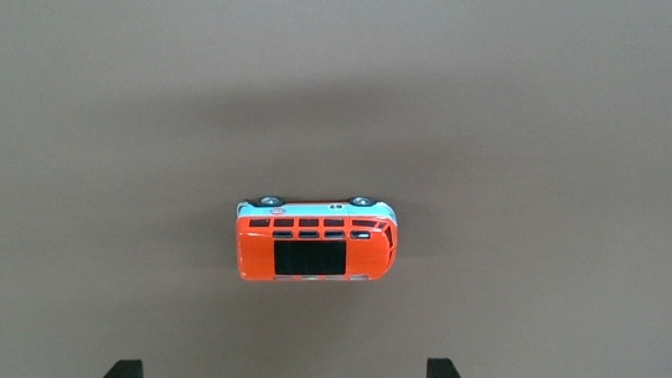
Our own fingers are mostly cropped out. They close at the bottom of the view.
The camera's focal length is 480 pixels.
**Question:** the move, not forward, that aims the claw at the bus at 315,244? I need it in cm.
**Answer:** right 0.9 centimetres and up 0.6 centimetres

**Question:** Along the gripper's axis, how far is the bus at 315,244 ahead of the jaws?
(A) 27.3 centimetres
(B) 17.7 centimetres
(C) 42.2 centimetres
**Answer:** B

